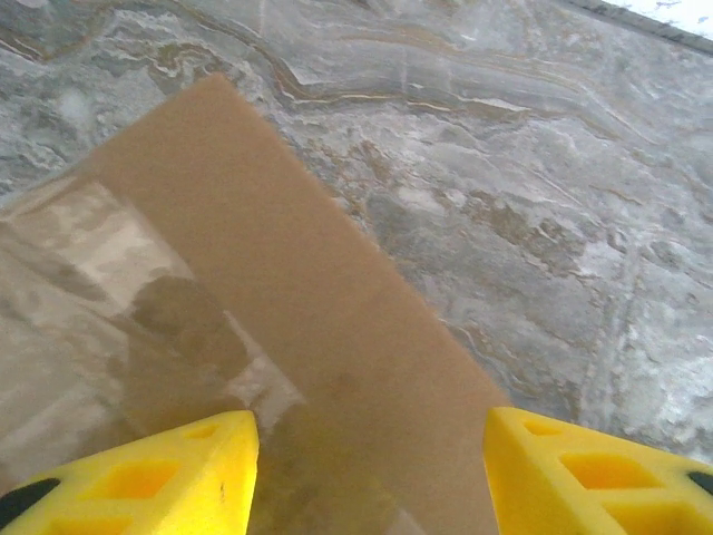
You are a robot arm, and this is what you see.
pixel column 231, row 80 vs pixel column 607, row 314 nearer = pixel column 231, row 80
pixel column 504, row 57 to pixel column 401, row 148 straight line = 13.6 cm
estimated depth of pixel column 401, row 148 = 31.5 cm
